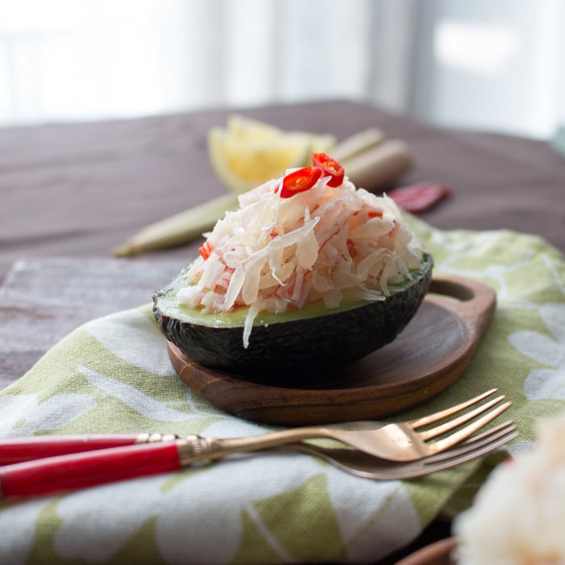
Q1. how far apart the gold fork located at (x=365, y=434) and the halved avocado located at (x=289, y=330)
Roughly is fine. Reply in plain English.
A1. About 5 centimetres.

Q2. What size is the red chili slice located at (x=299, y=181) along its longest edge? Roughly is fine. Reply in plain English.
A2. Estimated 2 centimetres.

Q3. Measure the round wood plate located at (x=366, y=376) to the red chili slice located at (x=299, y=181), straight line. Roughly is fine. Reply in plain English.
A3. Straight line: 8 centimetres.

